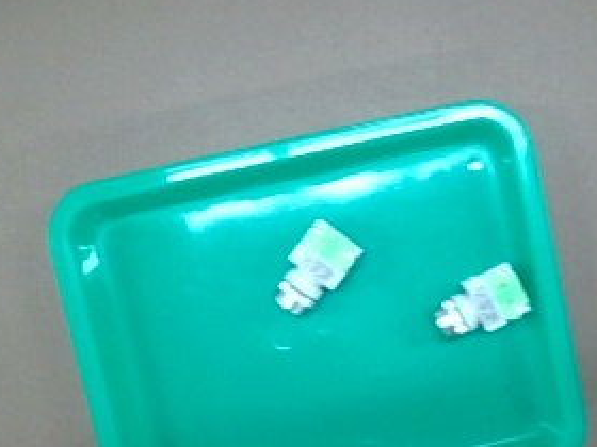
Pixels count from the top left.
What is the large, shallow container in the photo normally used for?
Holding or carrying small items
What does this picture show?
Two small whitish connector-like parts with pale green patches lie in a shiny green tray on a plain grey-brown surface.
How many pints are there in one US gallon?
There are eight pints in one US gallon.
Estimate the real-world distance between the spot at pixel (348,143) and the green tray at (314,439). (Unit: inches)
A straight line from the spot at pixel (348,143) to the green tray at (314,439) would be 8.3 inches long.
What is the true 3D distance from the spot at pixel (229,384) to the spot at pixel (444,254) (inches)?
The spot at pixel (229,384) and the spot at pixel (444,254) are 7.1 inches apart.
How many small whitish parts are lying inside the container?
Two
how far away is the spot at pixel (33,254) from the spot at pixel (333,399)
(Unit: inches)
Measured in 3D, the distance from the spot at pixel (333,399) to the spot at pixel (33,254) is 9.4 inches.
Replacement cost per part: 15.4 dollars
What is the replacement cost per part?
15.4 dollars
